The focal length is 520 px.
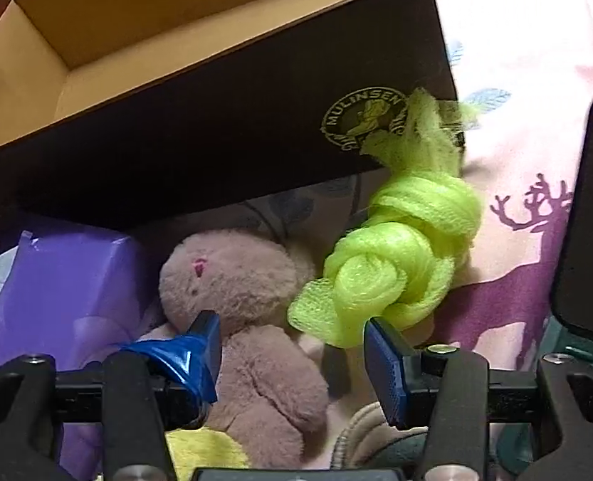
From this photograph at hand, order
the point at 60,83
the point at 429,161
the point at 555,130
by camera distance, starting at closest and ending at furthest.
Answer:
1. the point at 429,161
2. the point at 555,130
3. the point at 60,83

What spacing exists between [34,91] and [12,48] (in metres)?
0.043

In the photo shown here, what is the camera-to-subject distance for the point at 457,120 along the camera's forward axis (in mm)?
242

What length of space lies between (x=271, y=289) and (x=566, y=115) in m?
0.178

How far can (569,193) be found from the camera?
0.229 m

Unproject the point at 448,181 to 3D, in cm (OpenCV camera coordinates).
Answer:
(6.4, -2.4, 21.6)

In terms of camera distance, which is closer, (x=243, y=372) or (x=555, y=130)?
(x=243, y=372)

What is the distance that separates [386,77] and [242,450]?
0.168 metres

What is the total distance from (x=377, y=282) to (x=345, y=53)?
0.093 meters

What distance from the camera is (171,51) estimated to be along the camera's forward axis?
40.7cm

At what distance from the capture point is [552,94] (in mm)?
263

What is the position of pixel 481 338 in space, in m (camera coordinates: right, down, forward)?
(0.080, 0.044, 0.220)

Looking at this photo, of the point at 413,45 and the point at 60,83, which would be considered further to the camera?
the point at 60,83

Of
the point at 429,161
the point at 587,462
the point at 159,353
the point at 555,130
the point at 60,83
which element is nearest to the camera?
the point at 587,462

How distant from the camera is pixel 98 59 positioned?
44.2 cm

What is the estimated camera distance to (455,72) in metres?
0.299

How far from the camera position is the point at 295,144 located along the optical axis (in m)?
0.256

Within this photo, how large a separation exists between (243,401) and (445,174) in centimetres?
12.8

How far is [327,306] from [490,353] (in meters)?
0.072

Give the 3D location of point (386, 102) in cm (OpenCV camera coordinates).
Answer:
(4.2, -6.3, 23.6)

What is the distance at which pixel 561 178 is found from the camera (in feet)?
0.770

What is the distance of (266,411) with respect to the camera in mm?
211

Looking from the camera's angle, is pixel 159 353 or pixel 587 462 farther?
pixel 159 353
